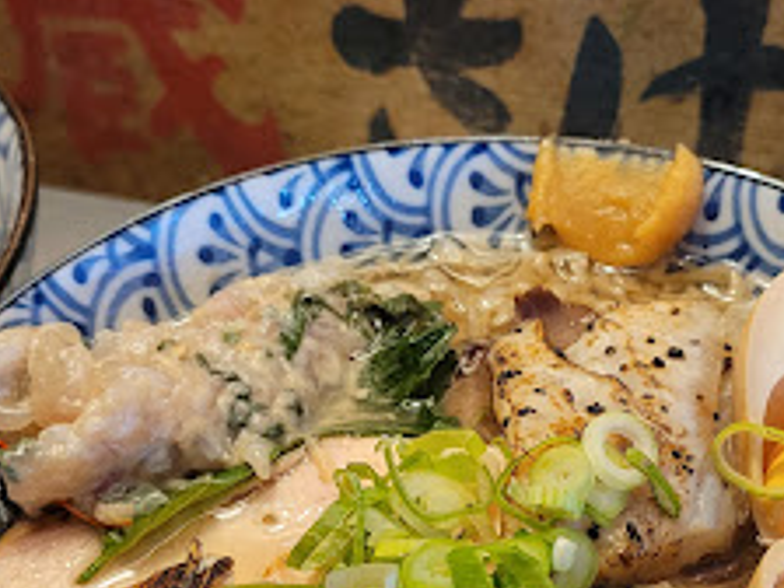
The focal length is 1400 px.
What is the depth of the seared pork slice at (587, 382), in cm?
24.3
